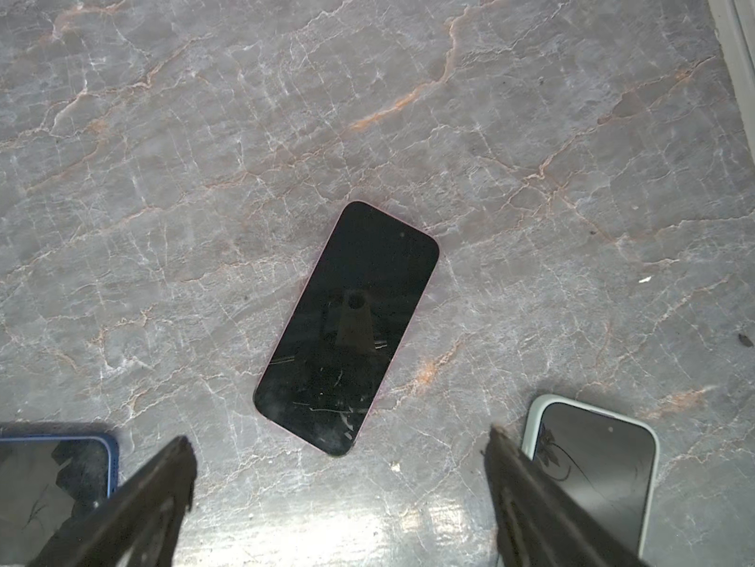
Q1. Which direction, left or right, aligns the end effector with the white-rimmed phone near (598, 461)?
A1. Relative to the gripper, the white-rimmed phone near (598, 461) is on the right.

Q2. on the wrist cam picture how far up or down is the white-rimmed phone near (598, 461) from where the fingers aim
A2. Measured in the wrist cam image, the white-rimmed phone near (598, 461)'s vertical distance from the end effector's aim line is 97 mm down.

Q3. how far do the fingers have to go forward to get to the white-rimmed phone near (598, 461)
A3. The remaining forward travel before the fingers are even with the white-rimmed phone near (598, 461) is 62 mm.

